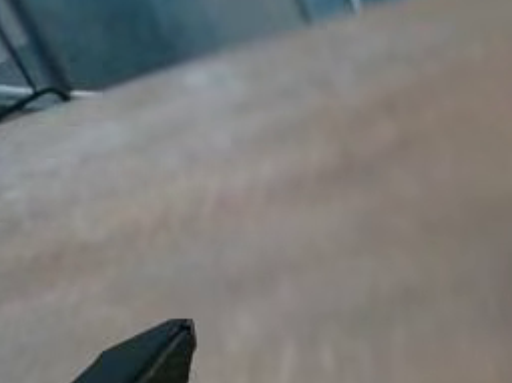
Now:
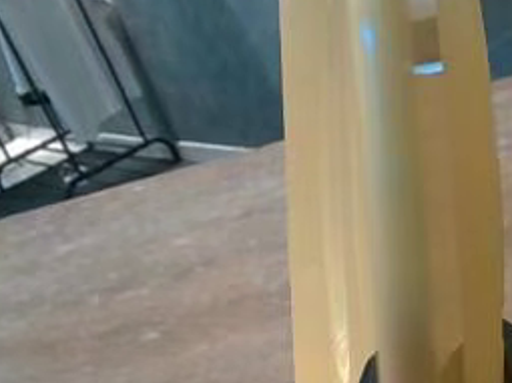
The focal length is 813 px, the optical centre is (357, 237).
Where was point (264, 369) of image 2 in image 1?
[75, 328]
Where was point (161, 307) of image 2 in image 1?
out of view
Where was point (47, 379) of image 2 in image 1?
out of view
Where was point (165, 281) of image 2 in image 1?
out of view
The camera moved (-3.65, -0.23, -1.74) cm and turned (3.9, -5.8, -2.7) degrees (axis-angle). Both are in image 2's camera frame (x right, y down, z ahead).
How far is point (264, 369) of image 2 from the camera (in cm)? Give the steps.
In image 1: (75, 328)
Lens distortion: small
With the camera's turn undone = (75, 328) rotated by (-3.9, 5.8, 2.7) degrees = (157, 370)
Parallax in x = 157 - 264 = -107 px
Pixels from centre = 157 - 357 = -200 px
Depth = (focal length · move right - pixels from centre · move ahead) / parallax = (813 · (-3.65) - (-200) · (-1.74)) / (-107) = (-2967.45 - 348) / (-107) = -3315.45 / (-107) = 31.0 cm
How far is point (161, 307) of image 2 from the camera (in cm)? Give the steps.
In image 1: out of view, so can't triangulate
Depth ≈ 38.8 cm
